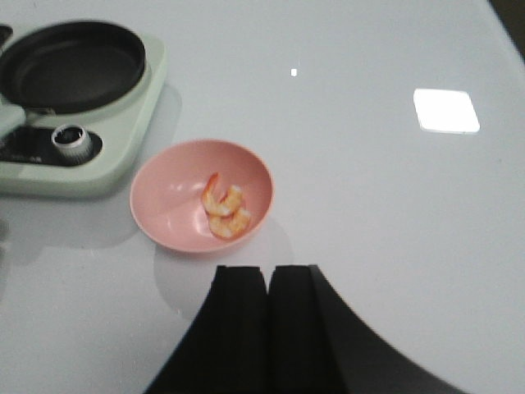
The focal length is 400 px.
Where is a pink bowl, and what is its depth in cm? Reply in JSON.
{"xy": [168, 185], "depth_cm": 41.4}
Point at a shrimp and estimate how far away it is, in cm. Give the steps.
Position in the image: (228, 227)
Edge pixels: (210, 229), (249, 219)
Size in the image = sqrt((249 - 210)^2 + (229 - 219)^2) = 40 px
Real size ≈ 4.0 cm
Distance from the camera = focal length * real size / size in the image = 400 * 4.0 / 40 = 40.0 cm
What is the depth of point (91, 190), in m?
0.398
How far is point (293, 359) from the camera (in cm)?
8.2
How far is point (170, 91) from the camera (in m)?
0.549
